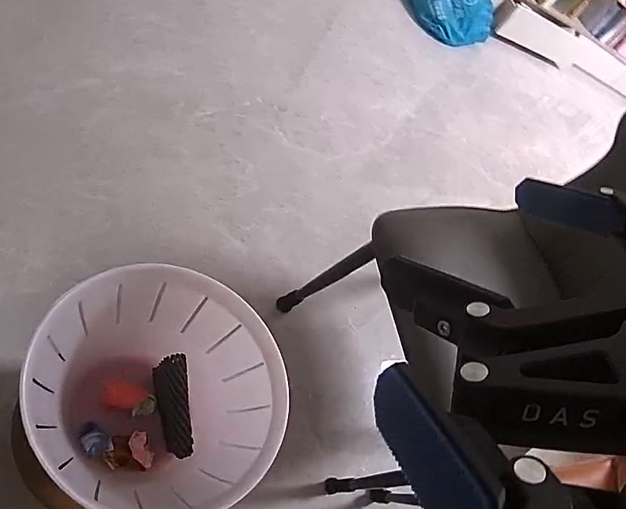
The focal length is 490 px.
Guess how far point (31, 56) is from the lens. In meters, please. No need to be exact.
1.05 meters
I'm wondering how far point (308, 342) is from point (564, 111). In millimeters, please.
2049 millimeters
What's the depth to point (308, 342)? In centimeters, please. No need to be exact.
109 centimeters
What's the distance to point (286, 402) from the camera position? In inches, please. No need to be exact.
18 inches
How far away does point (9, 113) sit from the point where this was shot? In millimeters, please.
968 millimeters
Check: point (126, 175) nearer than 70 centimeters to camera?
no
